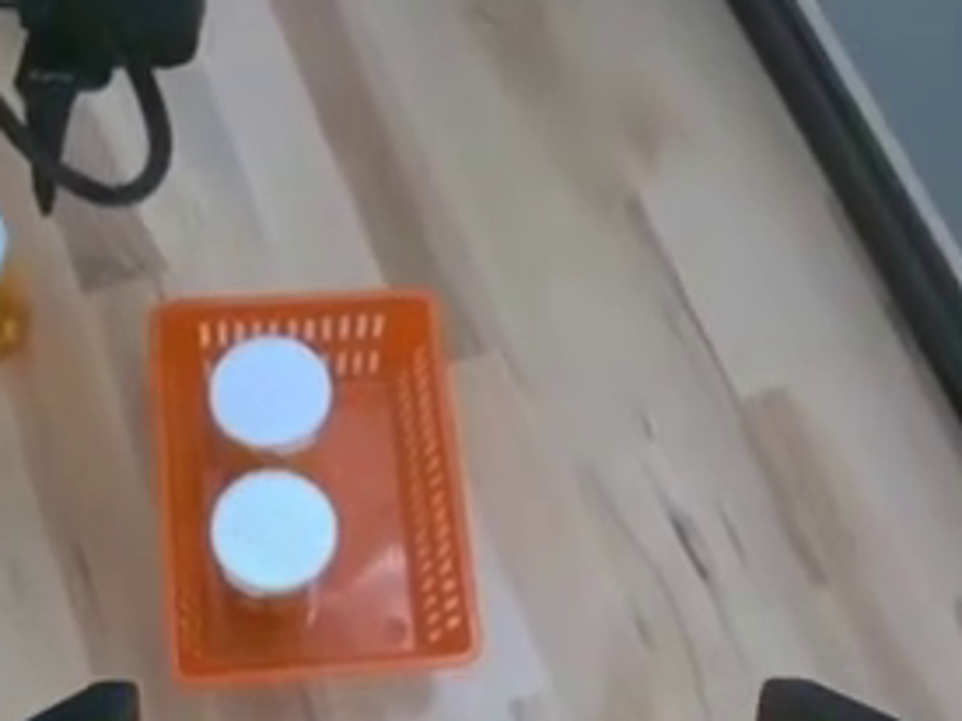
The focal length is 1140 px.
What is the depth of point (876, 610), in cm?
48.4
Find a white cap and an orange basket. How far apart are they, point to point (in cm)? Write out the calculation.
White cap: pixel (274, 526), depth ~ 40.6 cm
Orange basket: pixel (390, 624), depth ~ 46.5 cm
Offset in the image plane ~ 5.9 cm
Depth offset = 46.5 - 40.6 = 5.9 cm
Total distance = sqrt(offset in the image plane**2 + depth offset**2) = sqrt(5.9**2 + 5.9**2) = 8.3 cm
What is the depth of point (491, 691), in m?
0.462
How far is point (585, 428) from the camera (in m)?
0.501
